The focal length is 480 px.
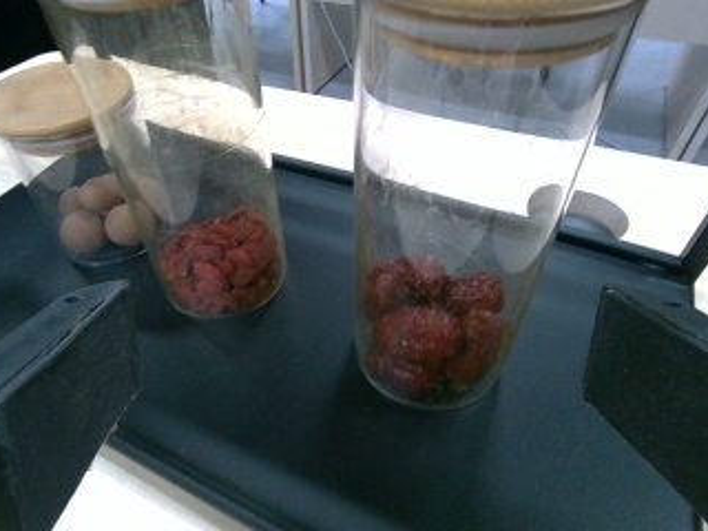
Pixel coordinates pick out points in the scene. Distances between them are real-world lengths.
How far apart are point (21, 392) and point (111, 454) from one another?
6.23 inches

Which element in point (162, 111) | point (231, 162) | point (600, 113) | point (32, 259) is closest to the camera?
point (600, 113)

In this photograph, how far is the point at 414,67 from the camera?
10.6 centimetres

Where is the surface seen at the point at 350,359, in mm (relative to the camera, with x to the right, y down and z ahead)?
(-2, 42, 215)

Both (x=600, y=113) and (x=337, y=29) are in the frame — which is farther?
(x=337, y=29)

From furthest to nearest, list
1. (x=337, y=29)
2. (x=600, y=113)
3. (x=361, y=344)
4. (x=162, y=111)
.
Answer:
(x=337, y=29) → (x=361, y=344) → (x=162, y=111) → (x=600, y=113)

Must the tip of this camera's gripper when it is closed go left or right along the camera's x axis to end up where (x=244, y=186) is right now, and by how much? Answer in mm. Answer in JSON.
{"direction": "left", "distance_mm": 43}

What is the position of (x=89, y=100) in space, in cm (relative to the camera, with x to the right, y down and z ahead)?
(-8.9, -5.6, 15.4)

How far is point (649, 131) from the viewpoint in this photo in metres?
1.64

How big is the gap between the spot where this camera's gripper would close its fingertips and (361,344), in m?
0.09

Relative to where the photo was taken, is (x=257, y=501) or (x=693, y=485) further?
(x=257, y=501)

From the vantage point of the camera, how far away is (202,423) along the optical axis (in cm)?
19.3

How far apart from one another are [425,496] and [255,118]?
0.503ft

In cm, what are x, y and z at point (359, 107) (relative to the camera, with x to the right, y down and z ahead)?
(0.1, -4.3, 13.0)

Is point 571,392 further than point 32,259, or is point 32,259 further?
point 32,259

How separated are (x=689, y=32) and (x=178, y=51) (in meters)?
1.49

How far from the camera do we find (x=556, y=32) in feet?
0.31

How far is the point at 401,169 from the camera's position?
0.13 meters

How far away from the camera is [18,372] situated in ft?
0.19

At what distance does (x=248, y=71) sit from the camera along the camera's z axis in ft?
0.55

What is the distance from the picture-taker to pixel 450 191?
0.13 metres

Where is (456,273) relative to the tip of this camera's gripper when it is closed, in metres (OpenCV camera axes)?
(0.031, -0.006, 0.033)

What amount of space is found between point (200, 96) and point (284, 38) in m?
2.26

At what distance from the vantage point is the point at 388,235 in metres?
0.15

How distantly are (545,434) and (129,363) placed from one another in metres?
0.17

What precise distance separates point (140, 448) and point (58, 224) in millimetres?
127

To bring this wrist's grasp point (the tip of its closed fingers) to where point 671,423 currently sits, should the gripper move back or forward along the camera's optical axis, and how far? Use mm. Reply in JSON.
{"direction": "back", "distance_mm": 33}
